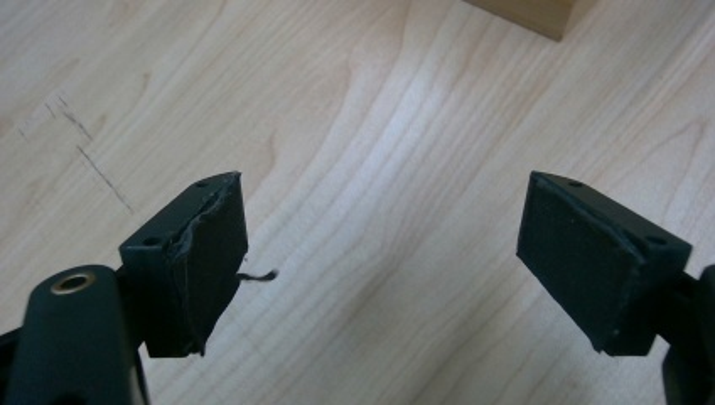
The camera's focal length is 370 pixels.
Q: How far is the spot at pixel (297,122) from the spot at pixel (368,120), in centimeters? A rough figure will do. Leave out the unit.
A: 3
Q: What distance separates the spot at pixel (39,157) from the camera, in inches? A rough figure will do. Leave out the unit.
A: 8
